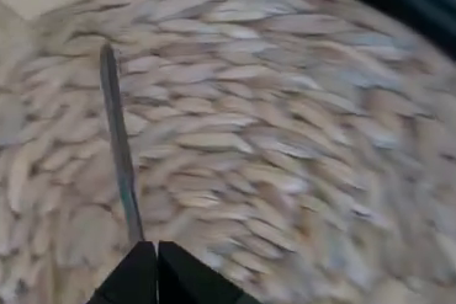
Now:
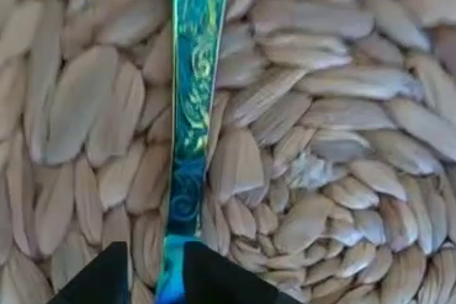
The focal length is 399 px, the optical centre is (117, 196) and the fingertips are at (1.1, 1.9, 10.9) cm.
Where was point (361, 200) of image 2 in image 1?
[239, 273]
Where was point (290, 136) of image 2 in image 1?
[196, 242]
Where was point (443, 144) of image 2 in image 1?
[278, 240]
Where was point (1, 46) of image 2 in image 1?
[42, 207]
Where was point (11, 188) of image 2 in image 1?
[45, 283]
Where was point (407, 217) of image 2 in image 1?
[268, 282]
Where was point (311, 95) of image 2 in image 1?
[204, 220]
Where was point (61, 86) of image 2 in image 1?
[71, 226]
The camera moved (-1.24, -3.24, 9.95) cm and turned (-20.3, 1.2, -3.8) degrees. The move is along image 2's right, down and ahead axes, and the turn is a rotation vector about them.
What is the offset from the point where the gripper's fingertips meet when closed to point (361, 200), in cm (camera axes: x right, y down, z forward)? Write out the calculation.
In image 1: (239, 273)
Lens distortion: small
Without the rotation = (239, 273) rotated by (20.3, -1.2, 3.8) degrees = (228, 138)
Disparity in x = 228 − 361 = -133 px
Pixels from centre = 228 − 117 = 111 px
Depth = (focal length × move right − pixels from centre × move ahead) ÷ disparity = (399 × (-1.24) − 111 × 9.95) ÷ (-133) = (-494.76 − 1104.45) ÷ (-133) = -1599.21 ÷ (-133) = 12.0 cm
Right of the camera = (x − centre x) × depth ÷ focal length = (361 − 117) × 12.0 ÷ 399 = 7.3 cm
Down from the camera = (y − centre y) × depth ÷ focal length = (200 − 196) × 12.0 ÷ 399 = 0.1 cm
From the fingertips = (right, down, depth) − fingertips = (7.3, 0.1, 12.0) − (1.1, 1.9, 10.9) = (6.2, -1.8, 1.1) cm
Between the fingers? no
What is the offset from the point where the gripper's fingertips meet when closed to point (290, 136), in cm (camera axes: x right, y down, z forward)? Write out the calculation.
In image 1: (196, 242)
Lens distortion: small
Without the rotation = (196, 242) rotated by (20.3, -1.2, 3.8) degrees = (190, 104)
Disparity in x = 190 − 290 = -100 px
Pixels from centre = 190 − 117 = 73 px
Depth = (focal length × move right − pixels from centre × move ahead) ÷ disparity = (399 × (-1.24) − 73 × 9.95) ÷ (-100) = (-494.76 − 726.35) ÷ (-100) = -1221.11 ÷ (-100) = 12.2 cm
Right of the camera = (x − centre x) × depth ÷ focal length = (290 − 117) × 12.2 ÷ 399 = 5.3 cm
Down from the camera = (y − centre y) × depth ÷ focal length = (136 − 196) × 12.2 ÷ 399 = -1.8 cm
From the fingertips = (right, down, depth) − fingertips = (5.3, -1.8, 12.2) − (1.1, 1.9, 10.9) = (4.2, -3.7, 1.3) cm
Between the fingers? no
